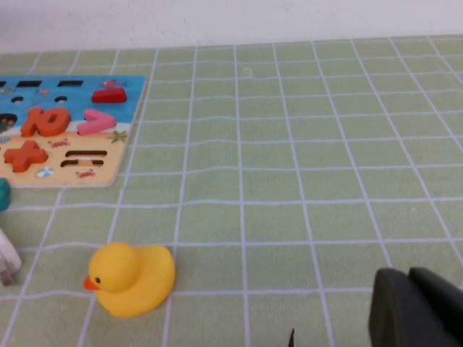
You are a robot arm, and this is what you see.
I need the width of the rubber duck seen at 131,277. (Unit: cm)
5.7 cm
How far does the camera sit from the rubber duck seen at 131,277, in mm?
279 mm
